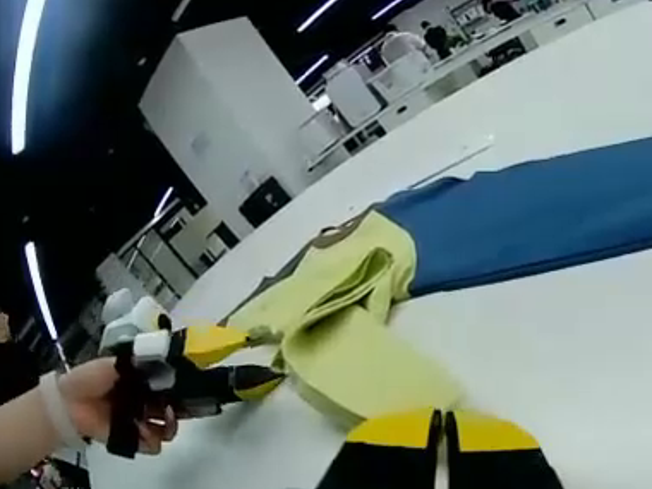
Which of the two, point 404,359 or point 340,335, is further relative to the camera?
point 340,335

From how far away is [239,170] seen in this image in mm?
2998

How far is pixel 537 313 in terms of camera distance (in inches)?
5.64

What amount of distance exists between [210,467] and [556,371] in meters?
0.273

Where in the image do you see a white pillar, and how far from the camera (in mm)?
(201, 119), 2903 mm

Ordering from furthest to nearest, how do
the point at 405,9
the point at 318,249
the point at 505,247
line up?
the point at 405,9
the point at 318,249
the point at 505,247

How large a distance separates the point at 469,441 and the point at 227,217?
345.0 cm

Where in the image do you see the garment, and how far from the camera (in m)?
(381,299), 0.239 m

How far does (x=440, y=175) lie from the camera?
0.397 metres

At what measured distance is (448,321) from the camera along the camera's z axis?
189mm

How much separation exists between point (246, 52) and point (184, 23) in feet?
2.283

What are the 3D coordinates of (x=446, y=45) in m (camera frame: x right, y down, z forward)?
(1.522, -2.813, 4.326)

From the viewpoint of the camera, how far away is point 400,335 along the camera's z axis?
0.700 ft

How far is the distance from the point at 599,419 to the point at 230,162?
3144 mm

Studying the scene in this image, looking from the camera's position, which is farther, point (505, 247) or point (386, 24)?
point (386, 24)

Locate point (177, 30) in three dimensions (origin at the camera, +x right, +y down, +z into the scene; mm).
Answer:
(-1482, -1826, 2657)

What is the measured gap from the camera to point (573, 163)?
21.0 centimetres

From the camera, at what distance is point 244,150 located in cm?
286.1

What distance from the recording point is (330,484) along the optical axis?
2.68 inches
